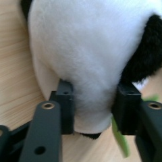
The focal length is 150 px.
Query: Let me know the depth of the panda located at (92,50). Report lengths in mm. No need to be exact.
Result: 85 millimetres
Query: Range to pixel (91,78), in mm? No need to be exact.
Result: 90 millimetres
Query: What's the depth of pixel (65,16) in this frame, in mm? No need to be exact.
Result: 81 millimetres
Query: Please compute the straight-line distance between pixel (140,150) and the panda located at (92,50). Report lengths in mm. No need to be exact.
Result: 58 millimetres
Query: Compared with pixel (5,40), is pixel (146,152) closer to the camera?
Result: yes
Query: How far back from the lens is pixel (140,150), in mm? No need to be exact.
Result: 73 millimetres
